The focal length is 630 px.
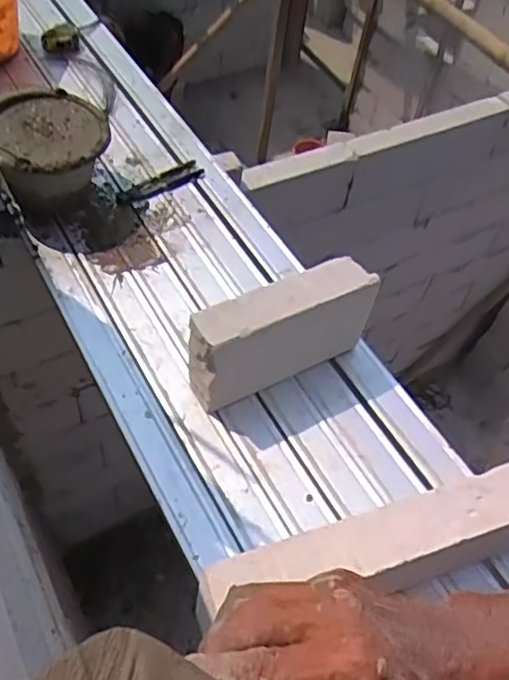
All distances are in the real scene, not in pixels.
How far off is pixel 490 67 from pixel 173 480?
81.48 inches

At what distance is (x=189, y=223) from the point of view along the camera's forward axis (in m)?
1.300

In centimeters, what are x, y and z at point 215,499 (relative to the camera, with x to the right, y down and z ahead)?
(-6.0, 24.5, 96.3)

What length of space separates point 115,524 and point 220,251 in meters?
1.663

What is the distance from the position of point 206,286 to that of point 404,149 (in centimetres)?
85.6

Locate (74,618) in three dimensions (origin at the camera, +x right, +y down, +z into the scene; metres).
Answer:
(-0.702, 1.084, 2.441)

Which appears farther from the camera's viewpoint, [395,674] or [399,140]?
[399,140]

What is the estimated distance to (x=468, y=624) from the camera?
0.325 meters

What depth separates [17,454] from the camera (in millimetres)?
2015

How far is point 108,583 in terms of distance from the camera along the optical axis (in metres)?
2.579

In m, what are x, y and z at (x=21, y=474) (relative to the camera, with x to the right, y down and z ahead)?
(-0.784, 0.452, 2.096)

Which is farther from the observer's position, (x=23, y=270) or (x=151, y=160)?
(x=151, y=160)

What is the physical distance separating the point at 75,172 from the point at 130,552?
188.2 centimetres

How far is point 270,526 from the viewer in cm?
94.7

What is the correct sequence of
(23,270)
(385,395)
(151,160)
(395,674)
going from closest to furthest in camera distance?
1. (395,674)
2. (385,395)
3. (23,270)
4. (151,160)

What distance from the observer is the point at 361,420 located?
41.41 inches

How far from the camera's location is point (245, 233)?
1.307 metres

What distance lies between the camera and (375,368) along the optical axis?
114.6 centimetres

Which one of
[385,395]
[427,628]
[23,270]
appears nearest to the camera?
[427,628]

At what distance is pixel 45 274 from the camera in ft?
3.898

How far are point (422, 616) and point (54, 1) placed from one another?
6.627 ft

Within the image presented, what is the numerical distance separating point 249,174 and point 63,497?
136.2cm
